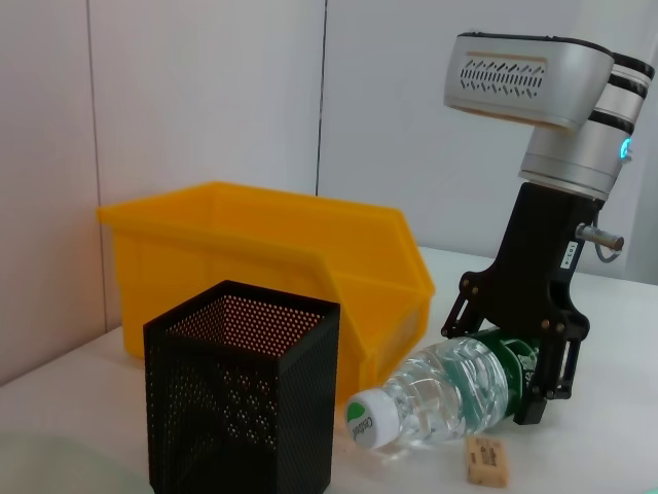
Toward the bottle: must the pen holder at (243, 357) shift left or right in the frame?
right

Is the bottle narrow enough for fingers limited to a 1 inch opening? (yes/no)
no

